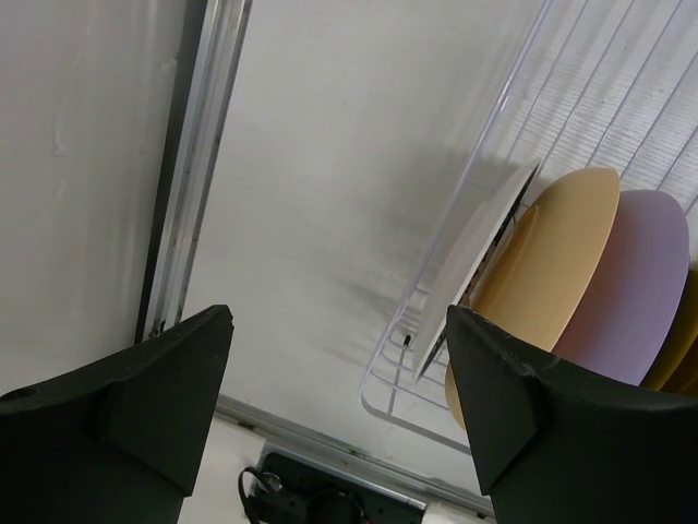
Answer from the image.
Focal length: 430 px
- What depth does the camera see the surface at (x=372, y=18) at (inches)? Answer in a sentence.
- The surface at (x=372, y=18) lies at roughly 14.1in from the camera.
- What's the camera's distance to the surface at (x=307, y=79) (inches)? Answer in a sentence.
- The surface at (x=307, y=79) lies at roughly 15.0in from the camera.
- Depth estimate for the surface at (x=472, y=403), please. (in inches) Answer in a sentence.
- The camera's distance to the surface at (x=472, y=403) comes out to 4.6in.
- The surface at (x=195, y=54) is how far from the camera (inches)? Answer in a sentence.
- The surface at (x=195, y=54) sits 17.1in from the camera.
